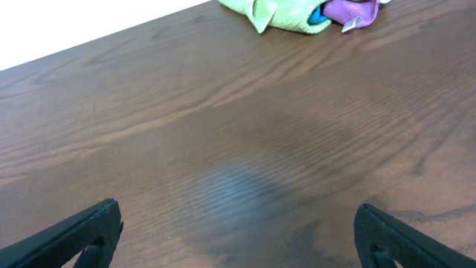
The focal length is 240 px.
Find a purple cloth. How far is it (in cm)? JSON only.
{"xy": [343, 10], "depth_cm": 36.2}
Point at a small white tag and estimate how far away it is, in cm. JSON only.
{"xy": [358, 21], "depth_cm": 35.5}
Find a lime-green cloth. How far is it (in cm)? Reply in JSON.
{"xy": [283, 14], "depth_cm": 38.3}
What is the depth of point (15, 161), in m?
0.320
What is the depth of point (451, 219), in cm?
18.8
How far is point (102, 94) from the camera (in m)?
0.384
